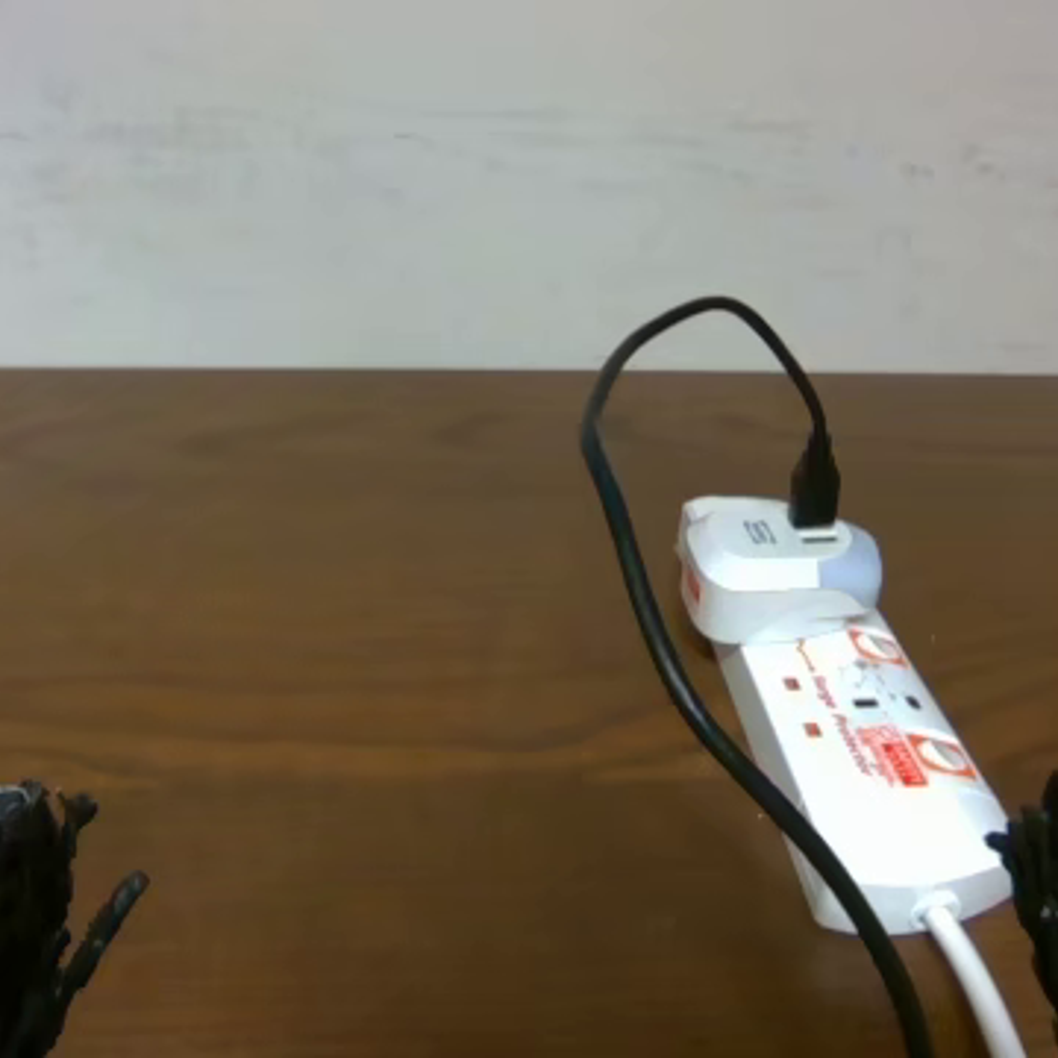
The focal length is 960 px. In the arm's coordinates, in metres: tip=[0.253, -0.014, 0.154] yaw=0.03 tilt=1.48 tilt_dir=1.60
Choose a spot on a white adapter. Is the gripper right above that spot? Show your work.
White adapter: pixel (859, 750)
Where the gripper would land: below the picture
Gap right in the picture ≈ 0.105 m
Gap up in the picture ≈ 0.160 m
Picture right, in the arm's axes = (cos(yaw), sin(yaw)) = (cos(0.03), sin(0.03)) = (1.000, 0.030)
Picture up, in the arm's axes = (-sin(yaw), cos(yaw)) = (-0.030, 1.000)
Move = gap right × picture right + gap up × picture up = 0.105 × (1.000, 0.030) + 0.160 × (-0.030, 1.000) = (0.100, 0.163) m
Goal = tip + move = (0.253, -0.014) + (0.100, 0.163) = (0.353, 0.149) m
Length of the move = √(0.100² + 0.163²) = 0.191 m
Lined up (within 0.02 m)? 0.191 ≥ 0.02, so no
